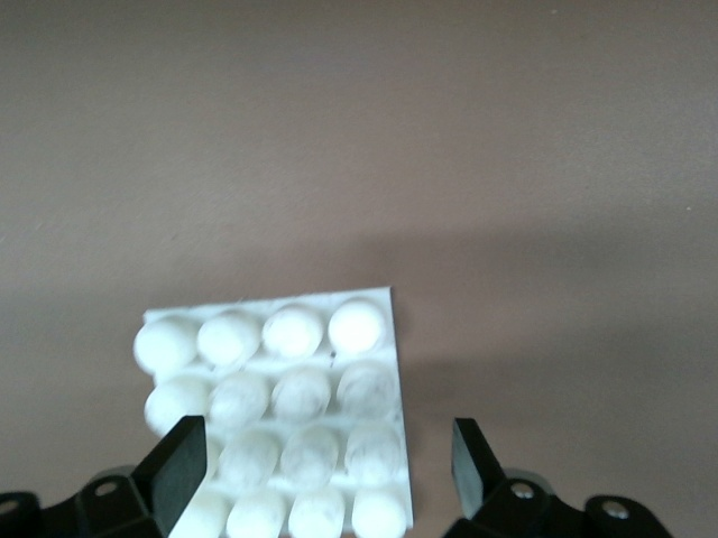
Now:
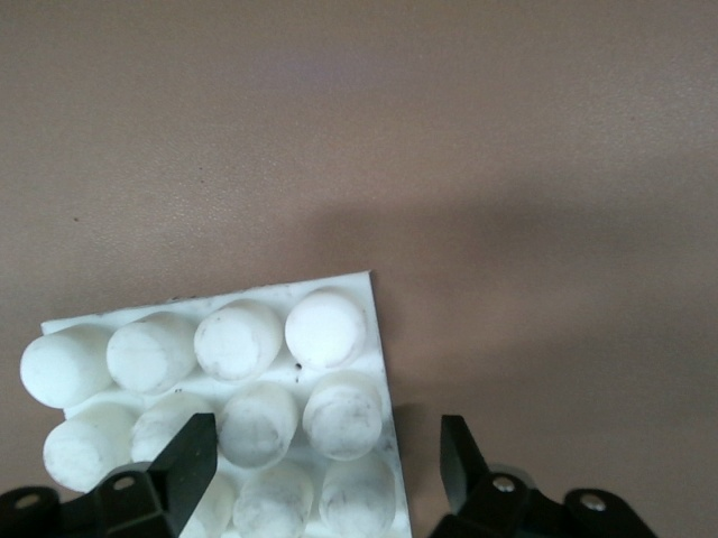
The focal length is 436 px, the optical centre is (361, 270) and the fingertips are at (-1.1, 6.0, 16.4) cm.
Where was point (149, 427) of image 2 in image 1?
[225, 392]
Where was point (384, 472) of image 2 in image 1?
[393, 435]
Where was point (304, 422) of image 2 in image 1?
[338, 394]
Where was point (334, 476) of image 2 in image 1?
[357, 434]
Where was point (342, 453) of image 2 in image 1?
[365, 417]
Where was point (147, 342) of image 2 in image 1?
[229, 330]
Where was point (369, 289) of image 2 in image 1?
[389, 300]
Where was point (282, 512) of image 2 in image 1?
[317, 460]
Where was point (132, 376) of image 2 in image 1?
[217, 354]
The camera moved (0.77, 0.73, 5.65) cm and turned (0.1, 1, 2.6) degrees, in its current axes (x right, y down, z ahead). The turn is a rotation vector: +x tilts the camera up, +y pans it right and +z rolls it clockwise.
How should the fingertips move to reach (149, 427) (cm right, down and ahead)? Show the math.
Match in image 1: (225, 392)
Lens distortion: small
Without the rotation = (225, 392) rotated by (-0.1, -1, -2.6) degrees = (222, 400)
Parallax in x = 222 - 149 = 73 px
Pixels from centre = 222 - 361 = -139 px
Depth = (focal length * move right - pixels from centre * move ahead) / parallax = (436 * 0.77 - (-139) * 5.65) / 73 = (335.72 - (-785.35)) / 73 = 1121.07 / 73 = 15.4 cm
Right of the camera = (x - centre x) * depth / focal length = (149 - 361) * 15.4 / 436 = -7.5 cm
Down from the camera = (y - centre y) * depth / focal length = (427 - 270) * 15.4 / 436 = 5.5 cm
From the fingertips = (right, down, depth) - fingertips = (-7.5, 5.5, 15.4) - (-1.1, 6.0, 16.4) = (-6.4, -0.5, -1.0) cm
Between the fingers? no
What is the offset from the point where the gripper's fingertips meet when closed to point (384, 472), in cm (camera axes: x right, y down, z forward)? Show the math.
Match in image 1: (393, 435)
Lens distortion: small
Without the rotation = (393, 435) rotated by (-0.1, -1, -2.6) degrees = (393, 434)
Parallax in y = 434 - 472 = -38 px
Pixels from centre = 434 - 270 = 164 px
Depth = (focal length * move down - pixels from centre * move ahead) / parallax = (436 * 0.73 - 164 * 5.65) / (-38) = (318.28 - 926.6) / (-38) = -608.32 / (-38) = 16.0 cm
Right of the camera = (x - centre x) * depth / focal length = (384 - 361) * 16.0 / 436 = 0.8 cm
Down from the camera = (y - centre y) * depth / focal length = (472 - 270) * 16.0 / 436 = 7.4 cm
From the fingertips = (right, down, depth) - fingertips = (0.8, 7.4, 16.0) - (-1.1, 6.0, 16.4) = (1.9, 1.4, -0.4) cm
Between the fingers? maybe
